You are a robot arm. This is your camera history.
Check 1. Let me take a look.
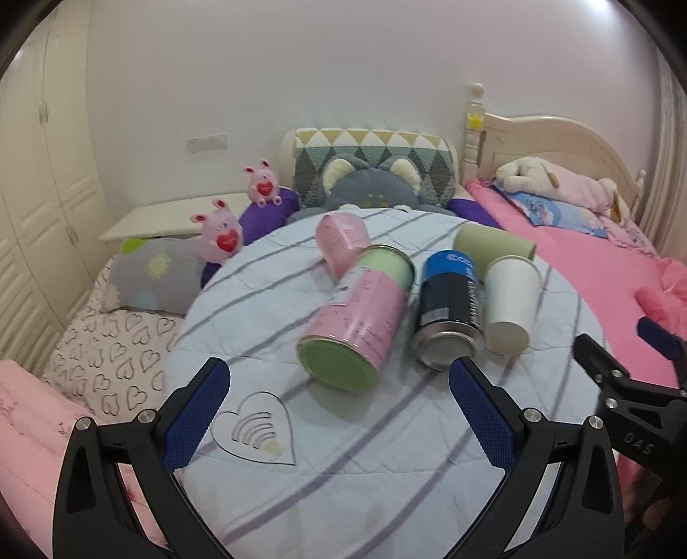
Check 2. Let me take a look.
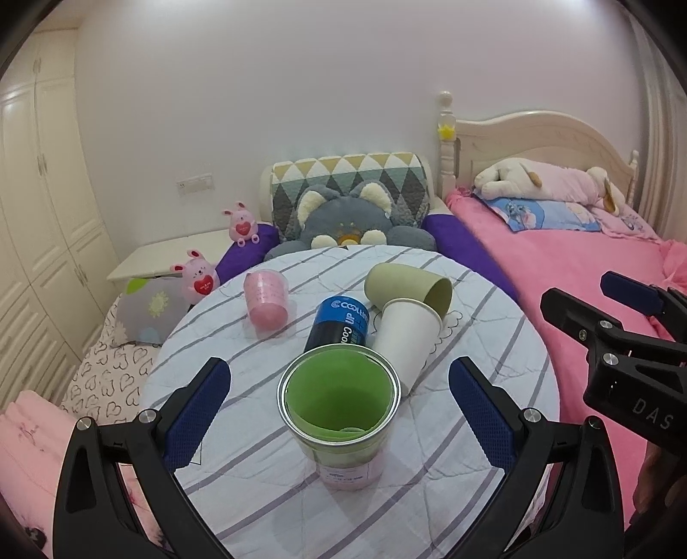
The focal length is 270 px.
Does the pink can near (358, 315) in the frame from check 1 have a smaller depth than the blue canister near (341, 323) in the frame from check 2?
yes
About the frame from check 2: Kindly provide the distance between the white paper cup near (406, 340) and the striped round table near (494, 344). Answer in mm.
138
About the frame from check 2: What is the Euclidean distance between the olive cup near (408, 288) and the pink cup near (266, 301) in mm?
181
